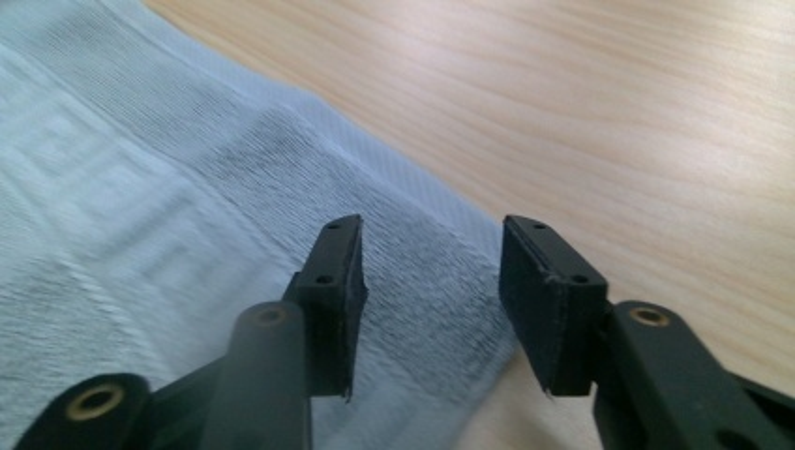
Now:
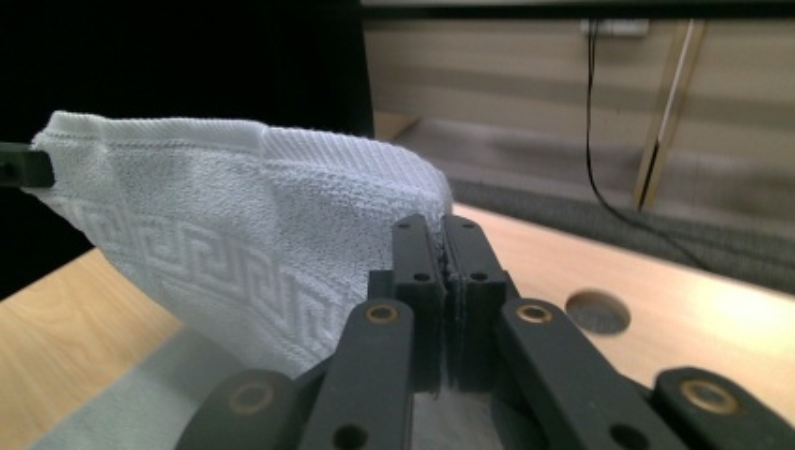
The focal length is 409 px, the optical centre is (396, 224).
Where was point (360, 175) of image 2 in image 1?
moved
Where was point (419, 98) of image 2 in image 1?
out of view
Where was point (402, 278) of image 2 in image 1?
on the gripper
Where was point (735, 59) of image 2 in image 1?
out of view
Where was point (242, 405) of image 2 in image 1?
on the gripper
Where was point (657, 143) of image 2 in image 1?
out of view
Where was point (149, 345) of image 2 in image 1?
out of view
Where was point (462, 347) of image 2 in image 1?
on the gripper
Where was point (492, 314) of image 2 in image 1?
on the gripper
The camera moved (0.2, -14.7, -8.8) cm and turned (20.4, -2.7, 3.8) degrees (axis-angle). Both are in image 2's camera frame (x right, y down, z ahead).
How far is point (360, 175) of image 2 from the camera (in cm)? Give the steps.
Same point in image 1: it moved, so can't triangulate
Estimated depth ≈ 15.0 cm
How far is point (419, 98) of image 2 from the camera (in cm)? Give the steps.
Same point in image 1: out of view, so can't triangulate
Estimated depth ≈ 154.5 cm
